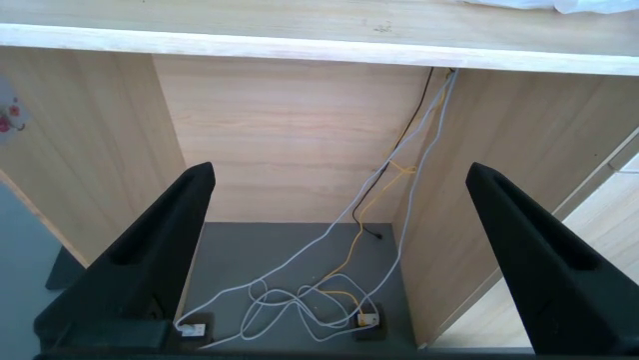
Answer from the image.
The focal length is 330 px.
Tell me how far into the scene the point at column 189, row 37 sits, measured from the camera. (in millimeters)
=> 215
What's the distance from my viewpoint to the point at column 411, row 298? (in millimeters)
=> 1121
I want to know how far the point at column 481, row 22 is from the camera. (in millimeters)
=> 312
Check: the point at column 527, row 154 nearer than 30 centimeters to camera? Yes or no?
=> No.
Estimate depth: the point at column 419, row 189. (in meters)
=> 1.063
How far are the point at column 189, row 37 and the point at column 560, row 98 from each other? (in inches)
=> 22.5
